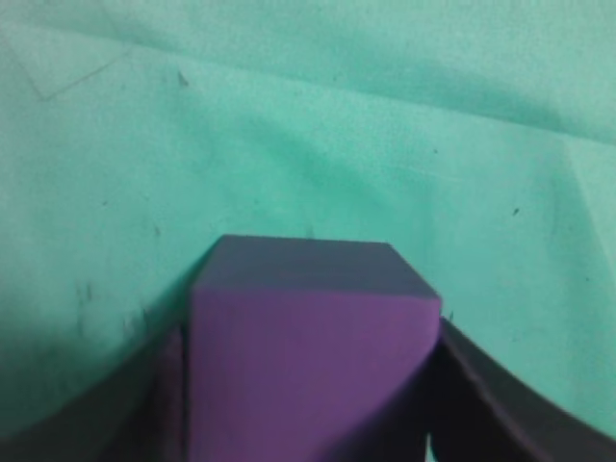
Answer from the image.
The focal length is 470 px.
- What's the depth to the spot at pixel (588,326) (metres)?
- 0.167 m.
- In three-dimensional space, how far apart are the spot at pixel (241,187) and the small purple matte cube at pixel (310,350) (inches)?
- 2.5 in.
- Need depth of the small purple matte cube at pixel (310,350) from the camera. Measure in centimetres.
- 10.0 cm.
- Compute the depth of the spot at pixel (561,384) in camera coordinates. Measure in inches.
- 6.6 in.
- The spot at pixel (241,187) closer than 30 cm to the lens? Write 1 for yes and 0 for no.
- 1
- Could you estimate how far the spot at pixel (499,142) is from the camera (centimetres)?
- 15.5 cm.
